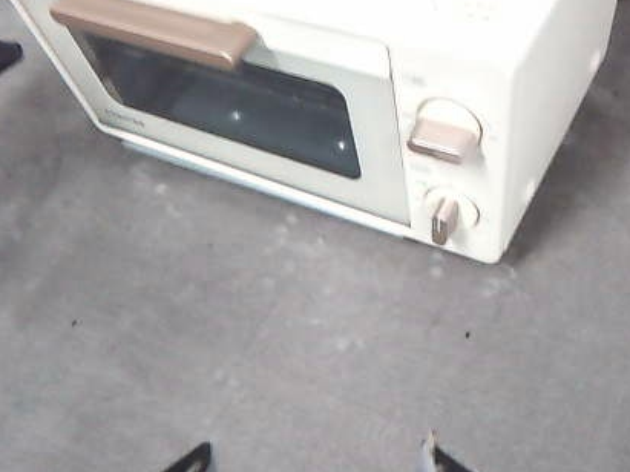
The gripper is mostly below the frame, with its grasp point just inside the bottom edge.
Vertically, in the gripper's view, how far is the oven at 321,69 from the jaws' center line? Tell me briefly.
6.7 centimeters up.

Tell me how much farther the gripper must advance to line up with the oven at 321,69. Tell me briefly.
29.5 centimeters more.

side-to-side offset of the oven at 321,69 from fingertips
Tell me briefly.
0.3 centimeters right, approximately.

